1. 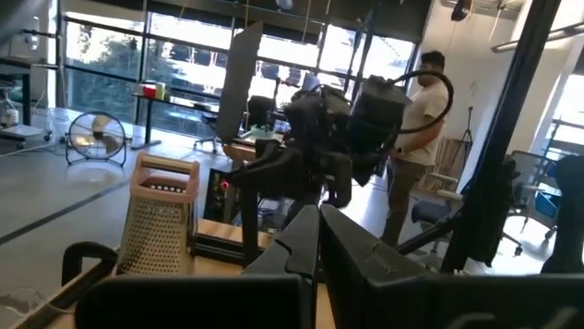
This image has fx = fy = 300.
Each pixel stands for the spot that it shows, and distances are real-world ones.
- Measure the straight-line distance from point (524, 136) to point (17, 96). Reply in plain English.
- Best guess: 6.31 metres.
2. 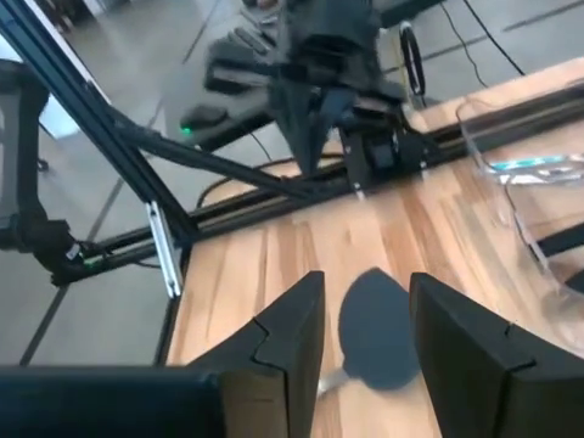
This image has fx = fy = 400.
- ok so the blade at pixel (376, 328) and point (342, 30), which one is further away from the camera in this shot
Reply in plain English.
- It's the blade at pixel (376, 328).
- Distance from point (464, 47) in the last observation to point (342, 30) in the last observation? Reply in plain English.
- Estimated: 2.77 metres.
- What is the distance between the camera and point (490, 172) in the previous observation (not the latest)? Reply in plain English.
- Estimated at 0.62 metres.
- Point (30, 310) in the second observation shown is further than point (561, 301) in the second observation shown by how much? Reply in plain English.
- 1.88 metres behind.
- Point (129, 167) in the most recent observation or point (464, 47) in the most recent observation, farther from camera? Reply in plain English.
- Point (464, 47) in the most recent observation is deeper.
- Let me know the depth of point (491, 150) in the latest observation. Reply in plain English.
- It's 0.59 metres away.
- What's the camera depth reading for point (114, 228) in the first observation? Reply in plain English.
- Somewhere near 2.30 metres.
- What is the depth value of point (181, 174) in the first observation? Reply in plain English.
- About 0.56 metres from the camera.
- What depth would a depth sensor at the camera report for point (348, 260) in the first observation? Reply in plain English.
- 0.07 metres, roughly.
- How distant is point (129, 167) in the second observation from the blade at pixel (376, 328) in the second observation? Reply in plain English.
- roughly 0.43 metres
